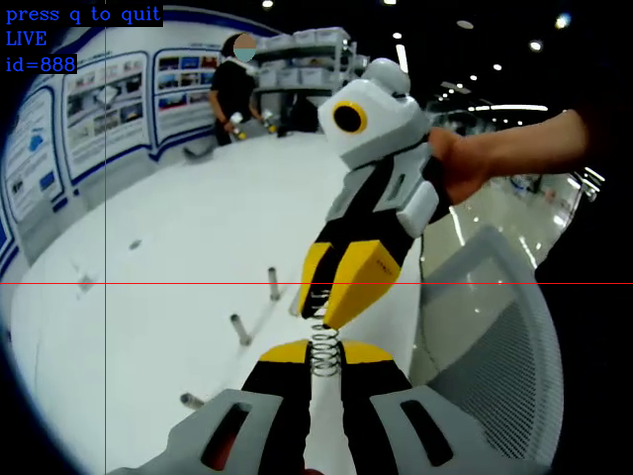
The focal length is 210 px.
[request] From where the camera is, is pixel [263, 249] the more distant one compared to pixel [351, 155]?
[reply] yes
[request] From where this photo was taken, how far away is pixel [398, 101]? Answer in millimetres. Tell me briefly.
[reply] Pixel [398, 101] sits about 117 millimeters away.
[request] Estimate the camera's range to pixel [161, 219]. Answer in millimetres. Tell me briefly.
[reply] Depth: 452 millimeters.
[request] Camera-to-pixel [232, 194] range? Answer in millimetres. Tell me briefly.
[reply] Roughly 579 millimeters from the viewpoint.
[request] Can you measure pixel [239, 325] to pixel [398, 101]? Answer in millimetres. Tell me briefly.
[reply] Just about 257 millimeters.
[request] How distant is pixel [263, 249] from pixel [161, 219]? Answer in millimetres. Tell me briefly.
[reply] Somewhere around 338 millimeters.
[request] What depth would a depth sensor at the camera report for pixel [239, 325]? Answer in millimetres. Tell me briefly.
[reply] Pixel [239, 325] sits about 209 millimeters away.
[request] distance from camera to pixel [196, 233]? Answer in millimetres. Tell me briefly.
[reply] Roughly 414 millimeters.
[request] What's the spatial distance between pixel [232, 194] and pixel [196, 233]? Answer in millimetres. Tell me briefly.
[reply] approx 206 millimeters
